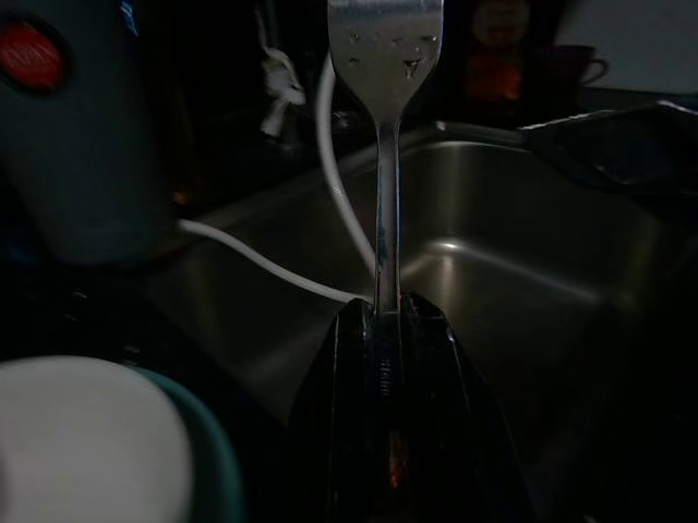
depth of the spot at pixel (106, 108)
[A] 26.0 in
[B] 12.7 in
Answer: B
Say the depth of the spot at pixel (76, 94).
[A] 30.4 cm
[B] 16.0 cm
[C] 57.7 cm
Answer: A
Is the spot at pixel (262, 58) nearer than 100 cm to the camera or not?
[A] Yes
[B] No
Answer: A
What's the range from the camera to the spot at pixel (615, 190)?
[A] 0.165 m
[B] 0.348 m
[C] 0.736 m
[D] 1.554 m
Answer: A
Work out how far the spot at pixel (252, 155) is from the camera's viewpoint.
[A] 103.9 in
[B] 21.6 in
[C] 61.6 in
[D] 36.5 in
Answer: B
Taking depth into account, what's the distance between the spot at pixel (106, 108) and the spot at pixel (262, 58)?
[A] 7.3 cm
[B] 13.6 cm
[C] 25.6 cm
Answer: C
